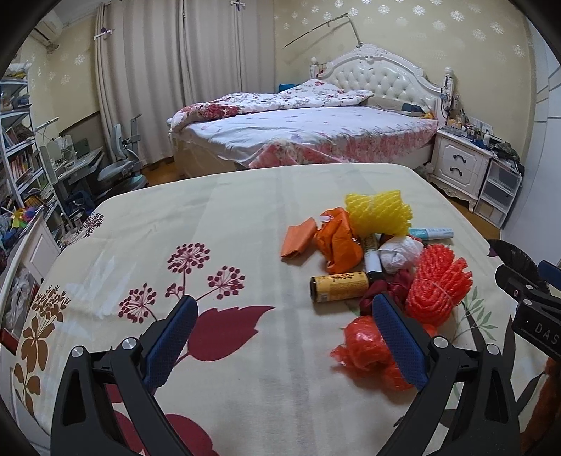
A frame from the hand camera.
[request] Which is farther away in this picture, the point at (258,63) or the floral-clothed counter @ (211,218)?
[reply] point at (258,63)
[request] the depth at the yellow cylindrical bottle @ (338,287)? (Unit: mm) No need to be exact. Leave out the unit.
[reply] 178
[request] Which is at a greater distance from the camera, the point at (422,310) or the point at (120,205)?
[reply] point at (120,205)
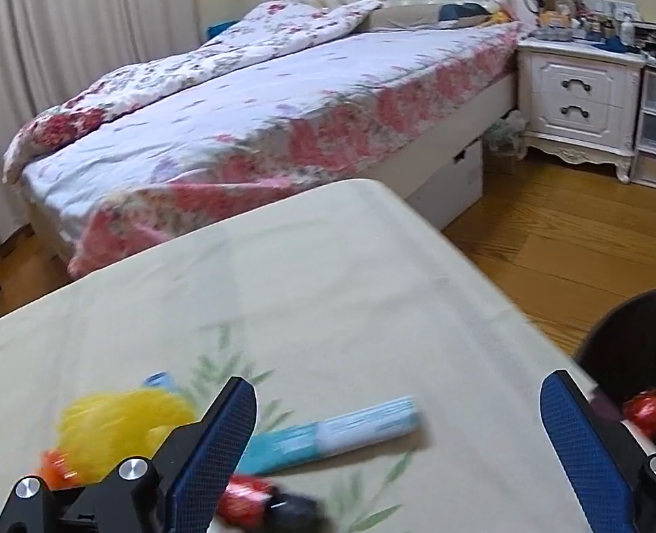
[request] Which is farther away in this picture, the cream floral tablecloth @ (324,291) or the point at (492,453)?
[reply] cream floral tablecloth @ (324,291)
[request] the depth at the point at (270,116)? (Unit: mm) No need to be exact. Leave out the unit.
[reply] 729
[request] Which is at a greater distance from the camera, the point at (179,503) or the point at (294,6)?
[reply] point at (294,6)
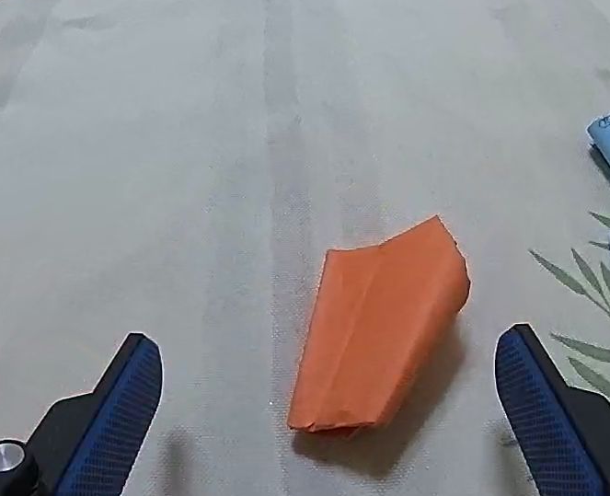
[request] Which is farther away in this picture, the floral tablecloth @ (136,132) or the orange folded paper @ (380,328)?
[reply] floral tablecloth
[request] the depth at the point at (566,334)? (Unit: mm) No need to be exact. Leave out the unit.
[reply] 140
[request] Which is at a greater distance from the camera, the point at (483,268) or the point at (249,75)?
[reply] point at (249,75)
